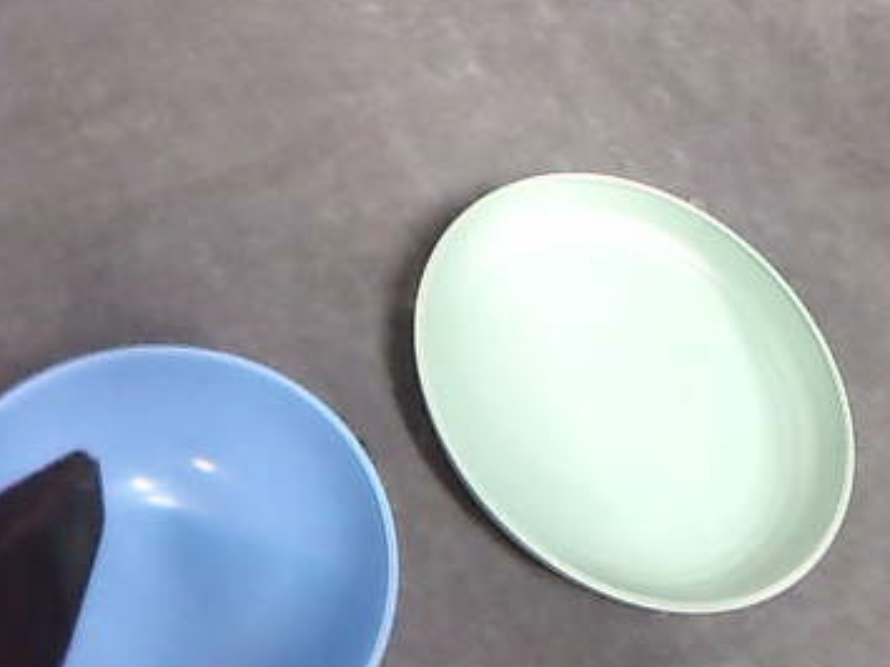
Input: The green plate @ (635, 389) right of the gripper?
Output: yes
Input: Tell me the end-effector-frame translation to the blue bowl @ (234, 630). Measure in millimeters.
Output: To land the fingertips on the blue bowl @ (234, 630), translate the gripper 95mm left, 184mm down and 189mm forward.
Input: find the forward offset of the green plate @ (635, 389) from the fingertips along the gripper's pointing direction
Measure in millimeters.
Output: The axial distance from the jaws to the green plate @ (635, 389) is 327mm.
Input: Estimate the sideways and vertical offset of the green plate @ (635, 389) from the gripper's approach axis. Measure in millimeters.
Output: The in-plane displacement from the gripper axis to the green plate @ (635, 389) amounts to 45mm right and 176mm down.
